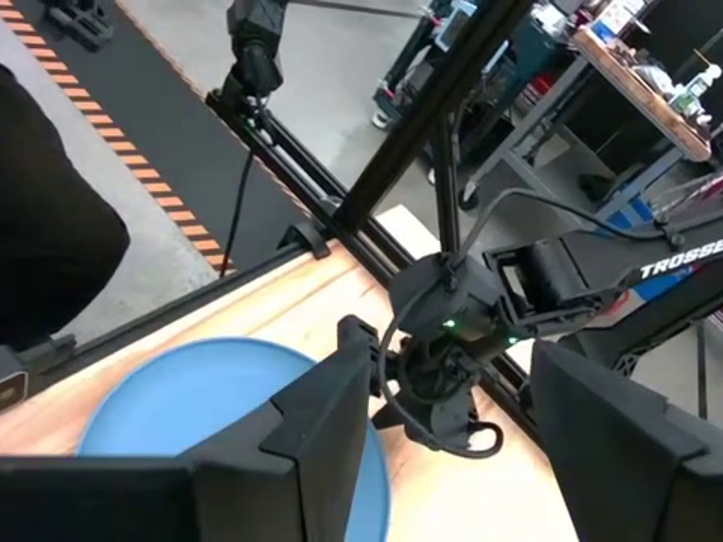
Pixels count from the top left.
Does the surface at 505,104 fall at a range of less than 1m from the camera? (yes/no)
no

The surface at 490,374 or the surface at 621,148: which one is farther away from the camera? Use a full sentence.
Out of the surface at 490,374 and the surface at 621,148, the one further from the camera is the surface at 621,148.

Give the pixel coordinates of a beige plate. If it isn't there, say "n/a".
n/a

Could you estimate how far the blue plate @ 217,393 is from the camera? Use a full sentence. If it isn't there, say "n/a".
The camera sees the blue plate @ 217,393 at a depth of 0.46m.

